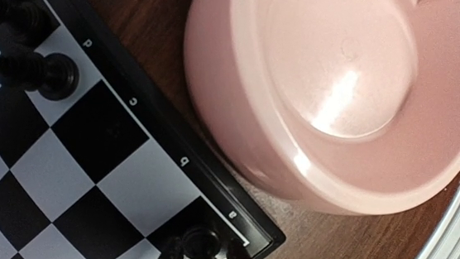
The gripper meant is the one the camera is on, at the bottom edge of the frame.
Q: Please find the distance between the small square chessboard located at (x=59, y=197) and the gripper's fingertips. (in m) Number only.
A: 0.067
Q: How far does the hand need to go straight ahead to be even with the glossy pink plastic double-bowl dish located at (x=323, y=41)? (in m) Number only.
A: 0.063
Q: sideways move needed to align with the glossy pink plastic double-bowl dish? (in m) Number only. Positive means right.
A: 0.056
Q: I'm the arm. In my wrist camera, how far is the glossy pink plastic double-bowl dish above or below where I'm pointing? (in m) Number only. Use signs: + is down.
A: -0.064
